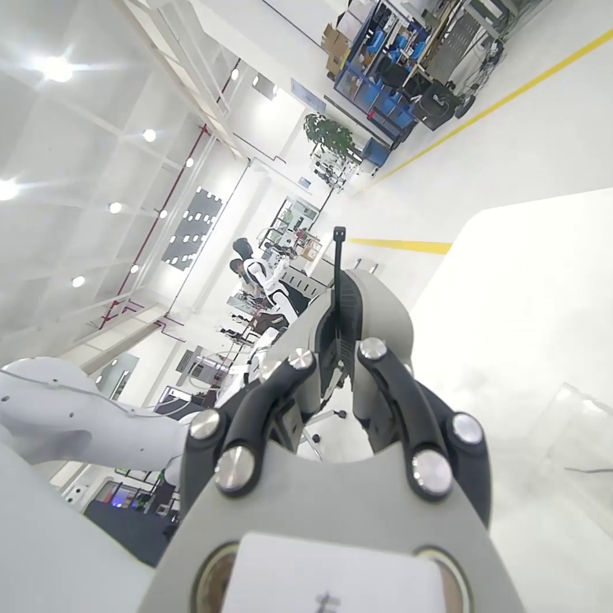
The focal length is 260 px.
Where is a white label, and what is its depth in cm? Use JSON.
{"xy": [278, 573], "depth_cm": 4.4}
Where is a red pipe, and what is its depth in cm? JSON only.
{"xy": [204, 130], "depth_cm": 642.5}
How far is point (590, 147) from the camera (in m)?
1.281
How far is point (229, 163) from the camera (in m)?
6.478
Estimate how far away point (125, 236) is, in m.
5.892
